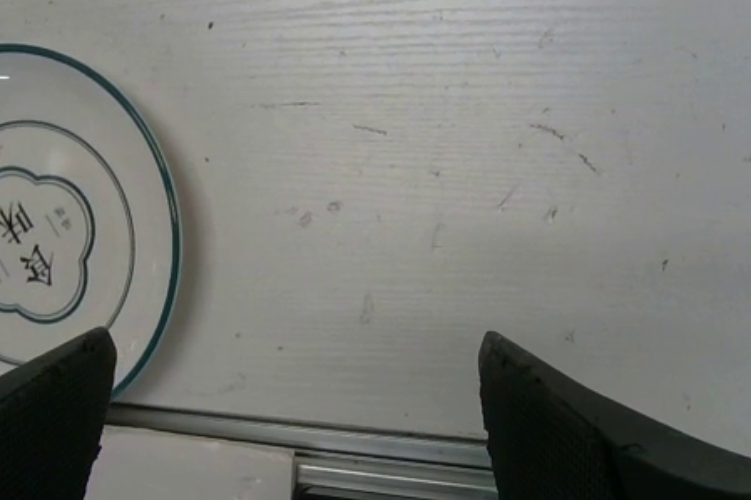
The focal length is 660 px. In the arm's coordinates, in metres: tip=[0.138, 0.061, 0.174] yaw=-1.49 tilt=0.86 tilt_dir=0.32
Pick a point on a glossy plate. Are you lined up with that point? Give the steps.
Glossy plate: pixel (17, 219)
Where the gripper would land if lowered vertically: (400, 289)
Error right in the image ≈ -0.208 m
Error up in the image ≈ 0.032 m
Image right, in the arm's axes = (cos(yaw), sin(yaw)) = (cos(-1.49), sin(-1.49)) = (0.081, -0.997)
Image up, in the arm's axes = (-sin(yaw), cos(yaw)) = (0.997, 0.081)
Move = error right · image right + error up · image up = -0.208 · (0.081, -0.997) + 0.032 · (0.997, 0.081) = (0.015, 0.210) m
Goal = tip + move = (0.138, 0.061) + (0.015, 0.210) = (0.153, 0.271) m
Distance to move = √(0.015² + 0.210²) = 0.211 m
Lined up (within 0.02 m)? 0.211 ≥ 0.02, so no
